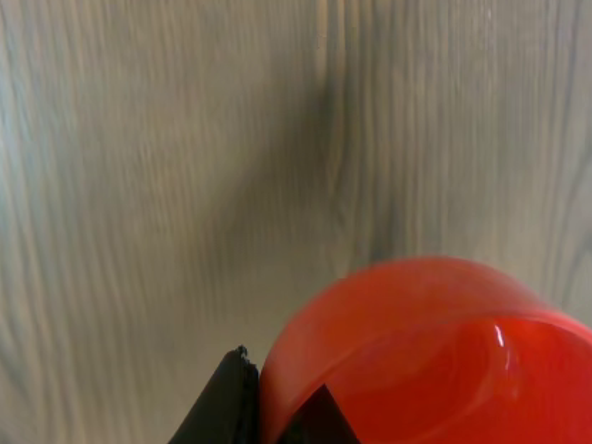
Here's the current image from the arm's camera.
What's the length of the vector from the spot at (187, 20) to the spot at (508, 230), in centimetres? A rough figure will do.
about 28 centimetres
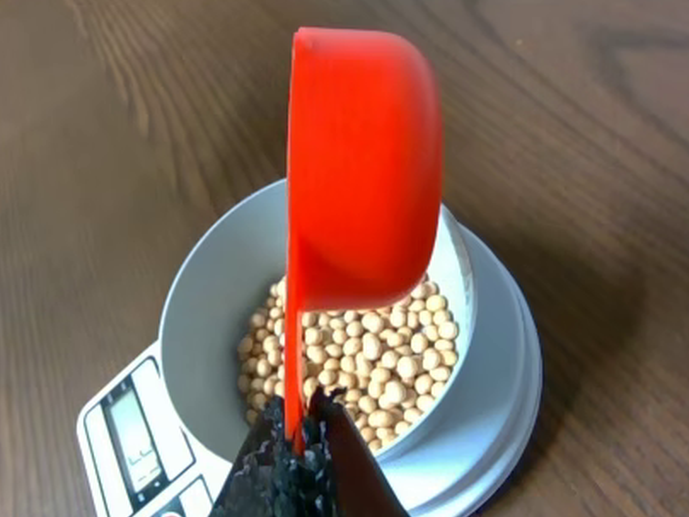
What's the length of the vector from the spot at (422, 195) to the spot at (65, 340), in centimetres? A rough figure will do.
about 32 centimetres
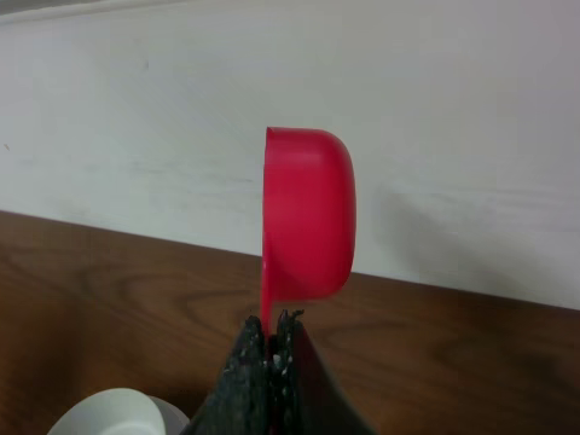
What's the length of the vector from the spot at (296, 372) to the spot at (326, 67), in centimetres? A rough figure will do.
about 35 centimetres
